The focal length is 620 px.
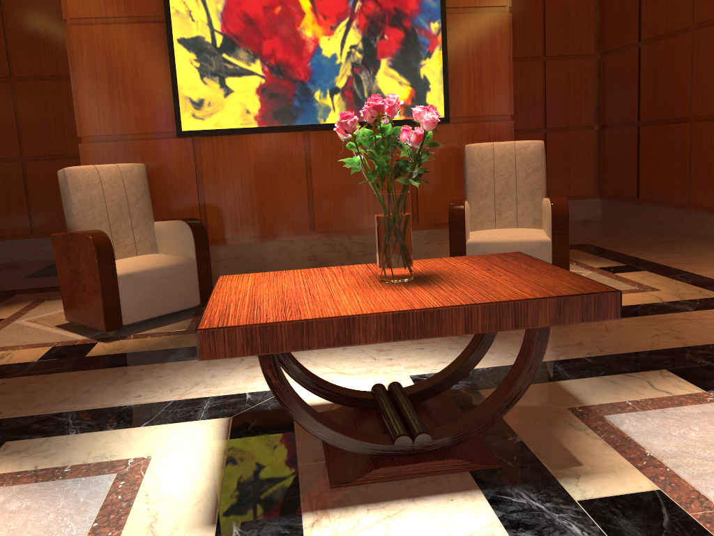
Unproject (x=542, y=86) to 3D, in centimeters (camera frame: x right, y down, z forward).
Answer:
(211, -178, 703)

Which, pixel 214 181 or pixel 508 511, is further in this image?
pixel 214 181

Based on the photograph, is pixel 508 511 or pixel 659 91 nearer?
pixel 508 511

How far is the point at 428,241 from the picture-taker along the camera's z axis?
4.85 m

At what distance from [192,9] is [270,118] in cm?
90

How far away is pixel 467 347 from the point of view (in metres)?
2.29

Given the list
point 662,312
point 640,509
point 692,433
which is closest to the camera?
point 640,509

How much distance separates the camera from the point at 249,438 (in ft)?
7.01

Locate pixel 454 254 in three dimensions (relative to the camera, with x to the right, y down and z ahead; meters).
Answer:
(0.63, 0.07, 3.95)

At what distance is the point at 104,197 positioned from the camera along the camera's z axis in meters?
3.83

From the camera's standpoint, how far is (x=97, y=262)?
11.1ft

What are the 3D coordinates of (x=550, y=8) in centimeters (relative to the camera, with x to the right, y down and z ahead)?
(216, -261, 690)

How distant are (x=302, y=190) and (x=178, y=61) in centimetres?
125

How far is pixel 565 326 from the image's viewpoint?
3197 mm

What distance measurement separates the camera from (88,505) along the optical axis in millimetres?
1771

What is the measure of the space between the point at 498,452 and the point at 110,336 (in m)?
2.40

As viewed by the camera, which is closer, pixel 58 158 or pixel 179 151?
pixel 179 151

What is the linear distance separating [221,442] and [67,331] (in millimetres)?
1986

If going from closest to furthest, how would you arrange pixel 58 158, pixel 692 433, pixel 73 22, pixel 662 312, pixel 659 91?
pixel 692 433 < pixel 662 312 < pixel 73 22 < pixel 659 91 < pixel 58 158

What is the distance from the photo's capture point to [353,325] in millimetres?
1628

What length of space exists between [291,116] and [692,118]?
371cm

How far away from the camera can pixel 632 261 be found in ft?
15.6

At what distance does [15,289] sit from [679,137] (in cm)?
600
